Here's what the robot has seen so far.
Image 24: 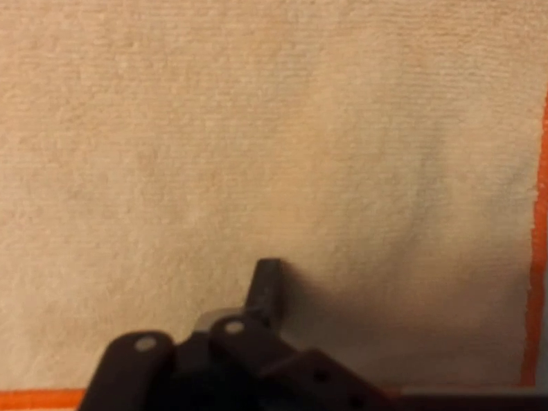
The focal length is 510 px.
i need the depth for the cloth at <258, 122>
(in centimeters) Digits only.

15.8

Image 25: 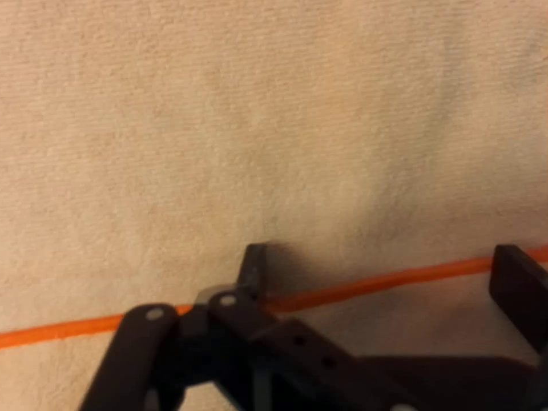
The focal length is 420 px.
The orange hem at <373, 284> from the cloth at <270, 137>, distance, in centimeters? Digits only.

7.3

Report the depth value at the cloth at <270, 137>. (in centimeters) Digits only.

16.0

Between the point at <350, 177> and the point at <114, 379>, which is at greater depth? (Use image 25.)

point at <350, 177>

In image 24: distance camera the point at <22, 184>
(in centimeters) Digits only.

16.1

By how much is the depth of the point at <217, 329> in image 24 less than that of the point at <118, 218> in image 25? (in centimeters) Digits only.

5.3

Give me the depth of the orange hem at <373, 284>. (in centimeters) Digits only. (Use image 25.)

17.1

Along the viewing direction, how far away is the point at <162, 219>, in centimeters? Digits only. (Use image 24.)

16.3

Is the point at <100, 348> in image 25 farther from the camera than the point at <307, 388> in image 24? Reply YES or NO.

YES

